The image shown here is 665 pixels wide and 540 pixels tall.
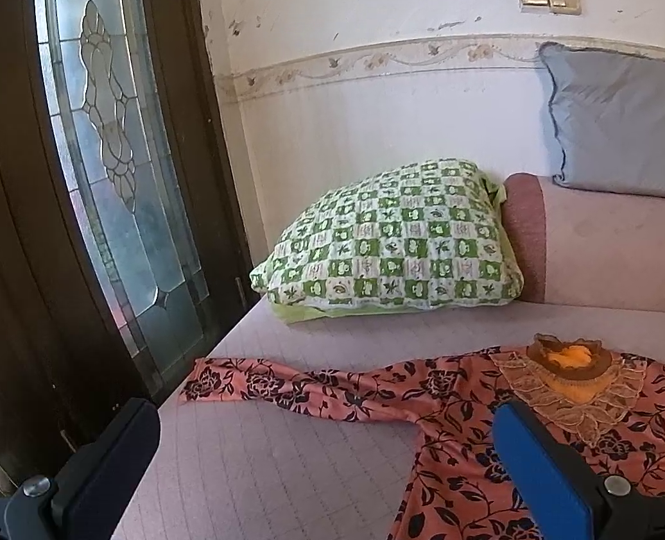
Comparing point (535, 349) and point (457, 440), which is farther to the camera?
point (535, 349)

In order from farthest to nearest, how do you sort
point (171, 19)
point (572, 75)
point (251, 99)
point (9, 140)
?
1. point (251, 99)
2. point (171, 19)
3. point (572, 75)
4. point (9, 140)

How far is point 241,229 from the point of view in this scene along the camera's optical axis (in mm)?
1346

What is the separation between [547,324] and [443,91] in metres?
0.69

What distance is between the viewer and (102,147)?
0.83 metres

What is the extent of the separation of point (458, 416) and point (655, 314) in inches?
22.55

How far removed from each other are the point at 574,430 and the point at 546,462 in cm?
50.6

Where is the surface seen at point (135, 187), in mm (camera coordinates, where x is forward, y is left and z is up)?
(943, 525, 226)

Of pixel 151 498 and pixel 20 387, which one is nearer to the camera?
pixel 151 498

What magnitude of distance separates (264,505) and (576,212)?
0.85 m

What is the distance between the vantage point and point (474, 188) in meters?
0.84

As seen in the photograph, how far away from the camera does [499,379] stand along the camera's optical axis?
0.56 metres

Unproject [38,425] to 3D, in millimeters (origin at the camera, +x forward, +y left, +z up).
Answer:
(647, 658, -341)

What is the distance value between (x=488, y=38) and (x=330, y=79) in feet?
1.61

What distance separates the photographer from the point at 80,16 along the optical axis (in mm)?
689

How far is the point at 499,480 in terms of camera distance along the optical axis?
0.39 meters

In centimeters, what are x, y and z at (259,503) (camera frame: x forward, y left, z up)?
(42.4, 9.0, -29.1)

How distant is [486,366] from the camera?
0.59 metres

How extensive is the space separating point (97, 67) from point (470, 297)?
103.7cm

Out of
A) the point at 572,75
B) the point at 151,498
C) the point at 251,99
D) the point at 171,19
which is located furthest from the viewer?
the point at 251,99

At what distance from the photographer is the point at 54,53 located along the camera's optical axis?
0.65 metres

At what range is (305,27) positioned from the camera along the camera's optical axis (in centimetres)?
105.9

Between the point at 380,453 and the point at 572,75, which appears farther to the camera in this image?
the point at 572,75
